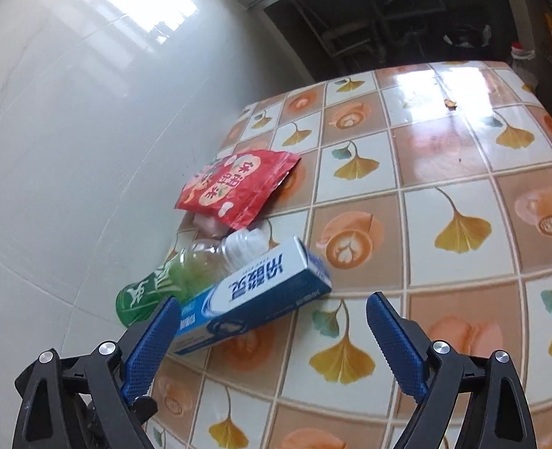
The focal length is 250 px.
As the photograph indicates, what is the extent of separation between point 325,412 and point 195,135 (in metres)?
0.542

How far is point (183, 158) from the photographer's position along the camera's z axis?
477 mm

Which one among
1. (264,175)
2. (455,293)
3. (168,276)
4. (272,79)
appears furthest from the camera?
(272,79)

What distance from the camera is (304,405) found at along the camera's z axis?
0.502ft

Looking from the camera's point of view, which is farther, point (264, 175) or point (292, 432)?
point (264, 175)

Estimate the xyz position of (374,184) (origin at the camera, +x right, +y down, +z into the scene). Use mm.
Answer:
(99, -41, 231)

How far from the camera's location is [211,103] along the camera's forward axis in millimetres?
547

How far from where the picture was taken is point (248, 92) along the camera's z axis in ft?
2.177

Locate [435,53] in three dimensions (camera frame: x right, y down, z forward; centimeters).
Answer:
(76.9, -83.6, 77.6)

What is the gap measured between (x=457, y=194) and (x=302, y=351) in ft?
0.624

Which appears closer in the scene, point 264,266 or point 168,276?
point 264,266

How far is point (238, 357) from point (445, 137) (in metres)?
0.311

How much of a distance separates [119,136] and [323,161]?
361 mm

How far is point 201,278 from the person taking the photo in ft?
0.752

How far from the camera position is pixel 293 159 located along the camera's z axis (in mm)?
321

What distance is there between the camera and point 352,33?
98.7cm

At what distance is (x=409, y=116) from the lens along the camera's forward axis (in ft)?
0.809

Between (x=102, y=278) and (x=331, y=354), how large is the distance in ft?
1.186

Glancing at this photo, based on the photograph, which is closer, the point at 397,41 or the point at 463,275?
the point at 463,275

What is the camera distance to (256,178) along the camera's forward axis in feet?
1.024

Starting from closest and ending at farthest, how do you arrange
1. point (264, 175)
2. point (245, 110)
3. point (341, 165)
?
point (341, 165), point (264, 175), point (245, 110)

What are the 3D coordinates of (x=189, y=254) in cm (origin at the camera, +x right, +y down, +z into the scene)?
(-8.7, 2.9, 23.4)

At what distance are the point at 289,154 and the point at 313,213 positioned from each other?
0.369 ft
